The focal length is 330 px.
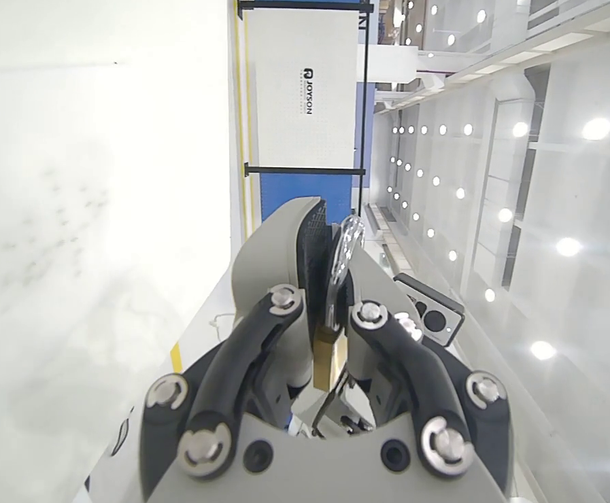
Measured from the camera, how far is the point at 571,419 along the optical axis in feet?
13.406

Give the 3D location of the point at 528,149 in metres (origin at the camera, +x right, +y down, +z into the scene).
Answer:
(3.689, -1.676, 4.911)

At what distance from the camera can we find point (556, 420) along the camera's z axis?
432.7cm

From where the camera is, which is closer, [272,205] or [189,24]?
[189,24]

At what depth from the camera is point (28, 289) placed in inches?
9.42

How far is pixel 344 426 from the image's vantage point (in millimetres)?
168

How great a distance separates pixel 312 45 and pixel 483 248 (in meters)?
4.983

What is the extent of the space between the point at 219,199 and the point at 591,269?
500.2 centimetres

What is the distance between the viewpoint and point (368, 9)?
8.035 feet

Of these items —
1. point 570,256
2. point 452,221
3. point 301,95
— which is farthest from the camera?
point 452,221

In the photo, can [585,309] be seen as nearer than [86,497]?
No

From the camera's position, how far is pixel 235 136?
9.615 ft

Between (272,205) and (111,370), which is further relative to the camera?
(272,205)

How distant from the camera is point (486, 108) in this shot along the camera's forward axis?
568.8 centimetres

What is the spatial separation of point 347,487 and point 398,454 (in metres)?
0.013

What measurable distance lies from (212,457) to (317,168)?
10.180 ft

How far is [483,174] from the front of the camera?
580.3 cm

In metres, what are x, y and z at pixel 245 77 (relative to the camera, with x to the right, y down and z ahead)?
(-0.525, -1.528, 2.812)

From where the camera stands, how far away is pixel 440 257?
7256 millimetres

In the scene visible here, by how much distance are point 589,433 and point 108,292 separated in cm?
571.9

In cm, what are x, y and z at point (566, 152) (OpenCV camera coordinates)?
(369.2, -138.6, 409.7)

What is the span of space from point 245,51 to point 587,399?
18.653 ft

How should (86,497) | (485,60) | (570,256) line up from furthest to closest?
(485,60) > (570,256) > (86,497)
